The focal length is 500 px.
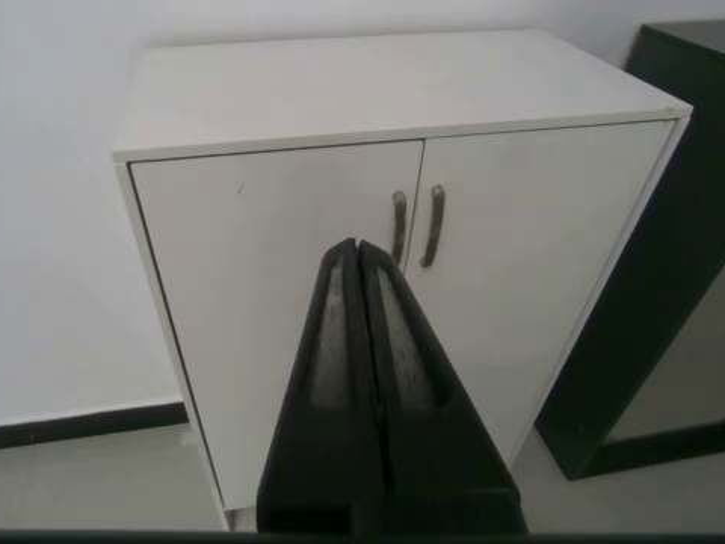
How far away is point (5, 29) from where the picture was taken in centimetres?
44.5

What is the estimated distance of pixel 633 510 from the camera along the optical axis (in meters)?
0.842

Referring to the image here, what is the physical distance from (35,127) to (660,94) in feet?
1.941

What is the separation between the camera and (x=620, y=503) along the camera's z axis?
33.37 inches

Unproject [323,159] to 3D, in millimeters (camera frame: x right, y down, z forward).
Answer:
(-27, -76, 339)

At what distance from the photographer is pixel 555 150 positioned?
39.1cm

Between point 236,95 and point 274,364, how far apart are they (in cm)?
23.9

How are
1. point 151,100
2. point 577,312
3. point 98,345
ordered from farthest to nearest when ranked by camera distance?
1. point 98,345
2. point 577,312
3. point 151,100

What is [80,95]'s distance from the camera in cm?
49.7

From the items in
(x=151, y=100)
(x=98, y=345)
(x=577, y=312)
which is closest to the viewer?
(x=151, y=100)

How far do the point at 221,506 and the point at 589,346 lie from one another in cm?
56.7

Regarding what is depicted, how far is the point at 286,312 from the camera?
1.384ft

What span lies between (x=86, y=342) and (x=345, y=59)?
55.1 centimetres

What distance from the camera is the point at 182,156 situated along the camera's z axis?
30.7cm

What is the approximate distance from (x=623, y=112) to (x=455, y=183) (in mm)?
131

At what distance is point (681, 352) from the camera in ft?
2.145

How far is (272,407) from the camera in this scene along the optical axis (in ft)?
1.669

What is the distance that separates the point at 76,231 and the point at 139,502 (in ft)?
1.500

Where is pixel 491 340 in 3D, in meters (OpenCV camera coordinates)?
(0.132, 0.071, 0.532)

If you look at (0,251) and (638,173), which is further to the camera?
(0,251)

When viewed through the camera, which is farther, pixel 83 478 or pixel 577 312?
pixel 83 478

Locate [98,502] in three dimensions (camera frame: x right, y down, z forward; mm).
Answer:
(-425, 371, 760)

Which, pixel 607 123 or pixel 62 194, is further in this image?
pixel 62 194
